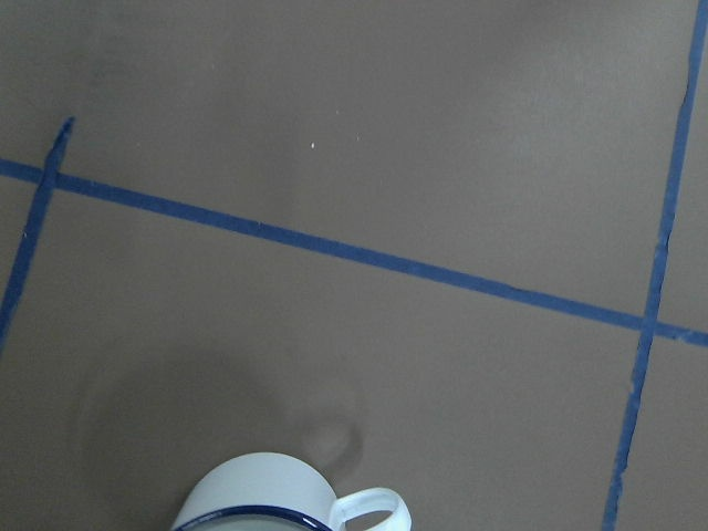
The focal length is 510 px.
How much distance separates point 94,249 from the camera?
0.263 metres

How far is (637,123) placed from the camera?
0.926 feet

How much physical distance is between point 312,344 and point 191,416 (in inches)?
2.91

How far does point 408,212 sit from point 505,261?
0.192 feet

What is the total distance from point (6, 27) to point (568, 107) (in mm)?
296

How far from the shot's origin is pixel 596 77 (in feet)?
0.920

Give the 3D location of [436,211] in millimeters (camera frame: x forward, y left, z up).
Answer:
(273, -44, 30)

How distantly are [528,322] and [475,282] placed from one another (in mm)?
36

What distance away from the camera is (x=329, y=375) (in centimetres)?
27.4

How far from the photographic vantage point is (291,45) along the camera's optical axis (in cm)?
26.7

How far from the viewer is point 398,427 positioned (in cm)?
27.6

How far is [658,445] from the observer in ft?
0.935

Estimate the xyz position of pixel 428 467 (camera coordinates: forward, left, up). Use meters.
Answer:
(0.276, -0.040, -0.108)

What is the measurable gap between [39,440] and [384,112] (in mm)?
247

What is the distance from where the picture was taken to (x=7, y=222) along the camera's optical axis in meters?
0.261

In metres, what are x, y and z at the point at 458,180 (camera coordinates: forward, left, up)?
(0.274, -0.056, 0.046)

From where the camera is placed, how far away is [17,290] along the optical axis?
26.2cm

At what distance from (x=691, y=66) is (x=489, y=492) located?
0.262 metres
